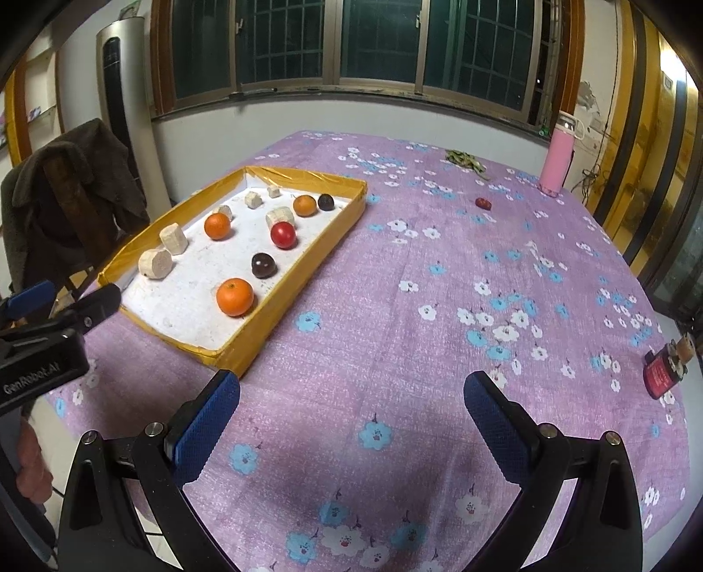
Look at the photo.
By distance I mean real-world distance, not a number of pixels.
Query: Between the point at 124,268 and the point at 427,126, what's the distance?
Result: 1365 millimetres
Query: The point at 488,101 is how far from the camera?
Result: 1010 millimetres
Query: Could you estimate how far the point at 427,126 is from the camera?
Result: 1127 millimetres
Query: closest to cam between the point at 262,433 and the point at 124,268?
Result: the point at 262,433
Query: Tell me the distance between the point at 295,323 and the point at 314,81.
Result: 1527 millimetres
